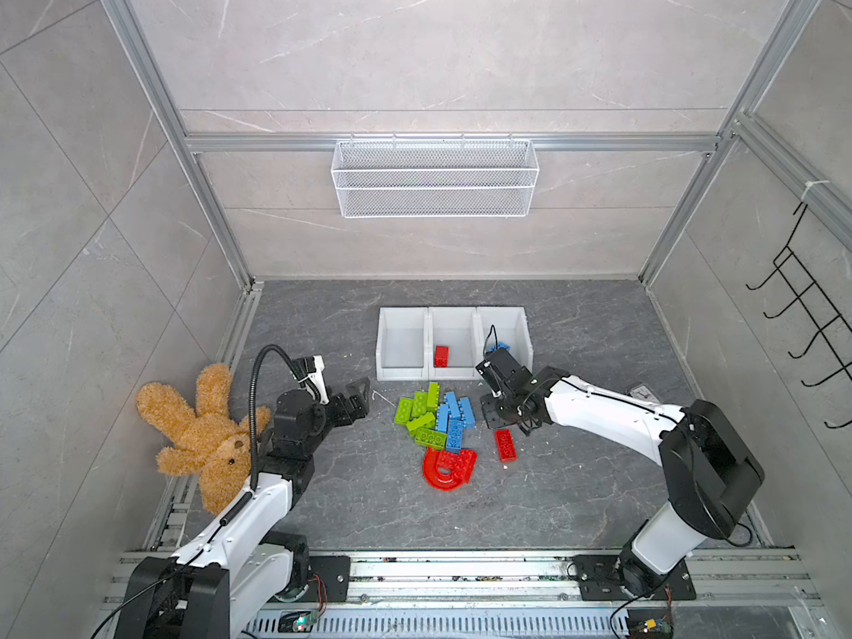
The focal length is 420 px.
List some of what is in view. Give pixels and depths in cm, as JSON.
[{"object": "long red lego brick", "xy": [505, 443], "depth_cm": 90.2}, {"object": "red arch lego piece", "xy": [434, 477], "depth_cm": 86.3}, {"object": "red lego brick on arch", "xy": [462, 463], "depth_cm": 86.1}, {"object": "brown teddy bear", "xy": [211, 447], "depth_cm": 82.5}]
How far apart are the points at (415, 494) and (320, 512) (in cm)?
18.9
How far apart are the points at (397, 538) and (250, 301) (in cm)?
76.7
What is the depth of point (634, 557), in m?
0.652
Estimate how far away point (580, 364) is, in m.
1.047
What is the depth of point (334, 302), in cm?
118.0
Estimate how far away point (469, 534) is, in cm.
80.3
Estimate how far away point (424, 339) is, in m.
1.002
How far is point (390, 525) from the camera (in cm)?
81.1
